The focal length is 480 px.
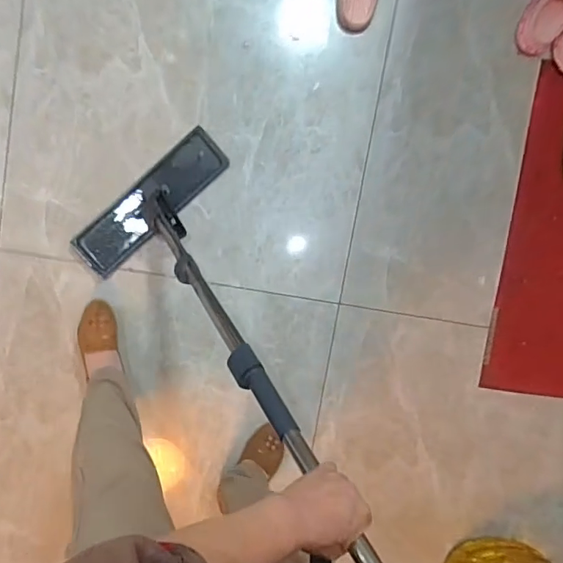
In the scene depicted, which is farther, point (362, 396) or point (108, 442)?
point (362, 396)

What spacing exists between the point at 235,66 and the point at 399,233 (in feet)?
1.69

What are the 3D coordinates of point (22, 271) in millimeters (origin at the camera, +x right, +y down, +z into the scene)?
(-583, -21, 1022)

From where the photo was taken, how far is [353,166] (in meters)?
1.15

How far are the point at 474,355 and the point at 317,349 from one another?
36.4 cm

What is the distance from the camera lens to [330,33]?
1.13 m

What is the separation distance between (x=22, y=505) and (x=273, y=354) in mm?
700

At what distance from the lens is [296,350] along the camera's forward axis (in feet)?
3.71

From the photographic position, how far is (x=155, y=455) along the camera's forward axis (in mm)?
1071

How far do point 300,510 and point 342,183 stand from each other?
82.6 centimetres

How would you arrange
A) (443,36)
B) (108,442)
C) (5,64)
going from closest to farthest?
(108,442) < (5,64) < (443,36)

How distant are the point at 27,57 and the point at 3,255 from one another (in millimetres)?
421

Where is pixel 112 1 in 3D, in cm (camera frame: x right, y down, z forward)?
(-36.0, -57.9, 104.8)

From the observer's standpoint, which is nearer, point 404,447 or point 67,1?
point 67,1

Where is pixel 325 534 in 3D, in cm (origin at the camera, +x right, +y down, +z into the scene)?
(4.3, 25.2, 46.1)

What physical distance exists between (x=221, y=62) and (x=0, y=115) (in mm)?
487

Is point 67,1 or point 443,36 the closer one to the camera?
point 67,1

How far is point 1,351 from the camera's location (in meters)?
1.02

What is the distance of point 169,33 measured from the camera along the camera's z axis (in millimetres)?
1072

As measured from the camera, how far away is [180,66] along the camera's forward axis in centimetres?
107.7

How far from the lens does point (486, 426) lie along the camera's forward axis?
46.40 inches

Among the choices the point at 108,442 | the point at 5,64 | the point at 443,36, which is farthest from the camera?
the point at 443,36

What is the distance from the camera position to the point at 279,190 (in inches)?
44.42
